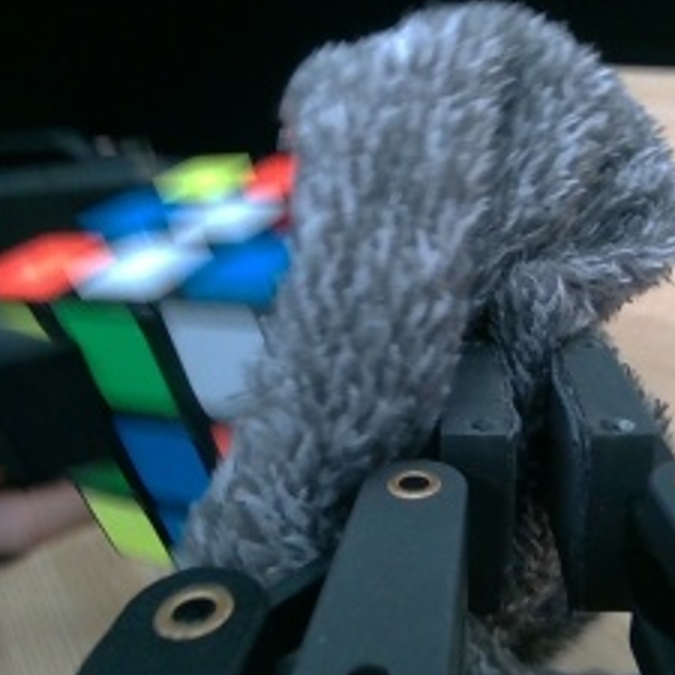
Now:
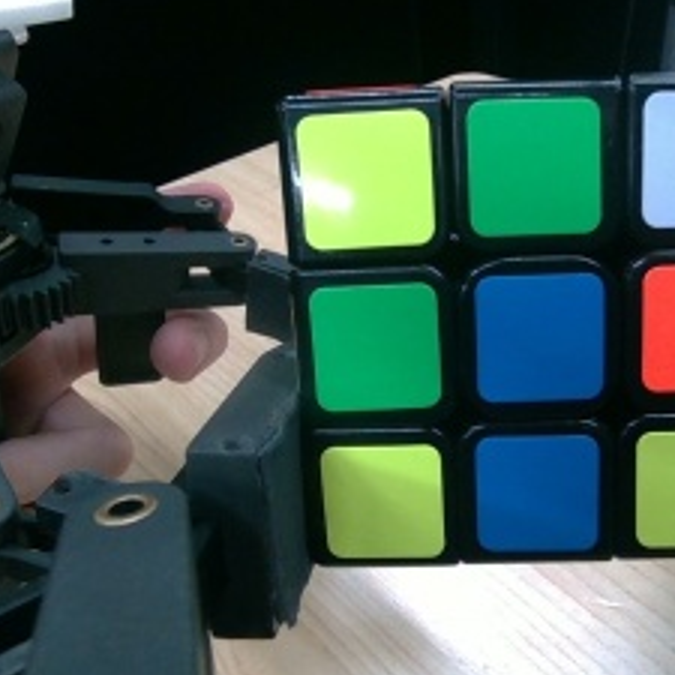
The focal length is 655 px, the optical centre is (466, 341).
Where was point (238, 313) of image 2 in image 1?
hidden
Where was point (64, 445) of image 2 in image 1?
hidden
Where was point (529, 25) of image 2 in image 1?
[593, 9]
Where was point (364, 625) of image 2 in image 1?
hidden
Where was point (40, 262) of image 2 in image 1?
hidden
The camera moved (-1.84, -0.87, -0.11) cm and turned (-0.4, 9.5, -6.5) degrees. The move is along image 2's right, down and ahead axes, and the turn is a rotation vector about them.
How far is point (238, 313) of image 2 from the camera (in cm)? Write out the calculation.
In image 1: hidden, so can't triangulate
Depth ≈ 35.0 cm
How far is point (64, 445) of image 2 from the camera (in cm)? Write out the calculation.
In image 1: hidden, so can't triangulate
Depth ≈ 18.0 cm
